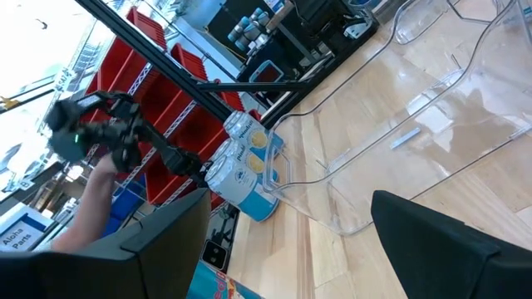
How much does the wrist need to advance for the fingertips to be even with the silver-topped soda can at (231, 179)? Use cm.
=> 28.6 centimeters
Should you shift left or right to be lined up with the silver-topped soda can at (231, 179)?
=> left
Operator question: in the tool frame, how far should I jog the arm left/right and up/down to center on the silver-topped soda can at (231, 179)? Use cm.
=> left: 6.7 centimeters and down: 13.7 centimeters
